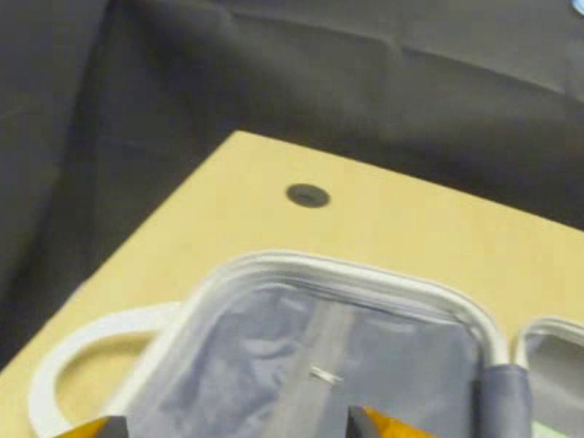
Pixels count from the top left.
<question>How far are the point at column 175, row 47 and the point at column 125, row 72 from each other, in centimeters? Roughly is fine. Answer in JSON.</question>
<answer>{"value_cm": 16}</answer>
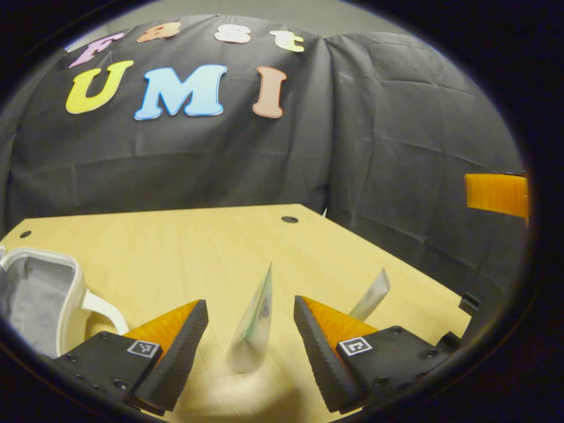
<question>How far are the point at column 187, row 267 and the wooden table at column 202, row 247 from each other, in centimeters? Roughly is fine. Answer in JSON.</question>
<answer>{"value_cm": 8}</answer>
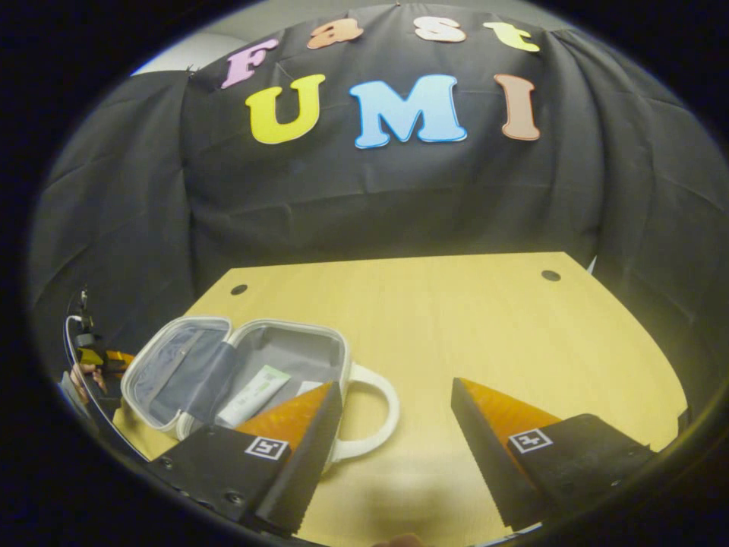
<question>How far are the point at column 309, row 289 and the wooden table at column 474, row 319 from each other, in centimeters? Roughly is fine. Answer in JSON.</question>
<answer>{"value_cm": 39}</answer>
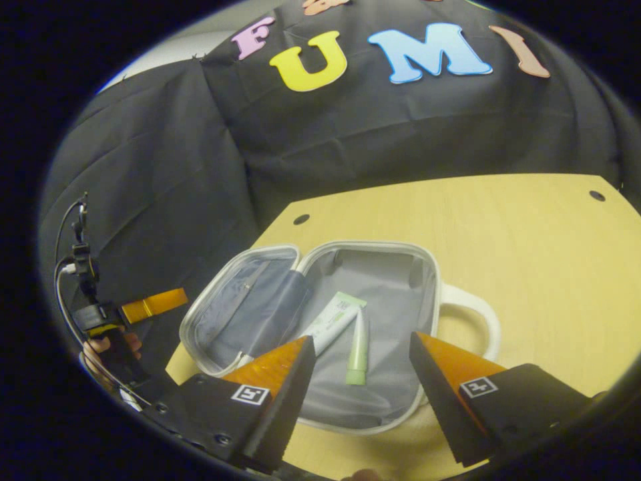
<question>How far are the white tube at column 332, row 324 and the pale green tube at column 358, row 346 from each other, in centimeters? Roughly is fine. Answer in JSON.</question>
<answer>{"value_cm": 6}</answer>
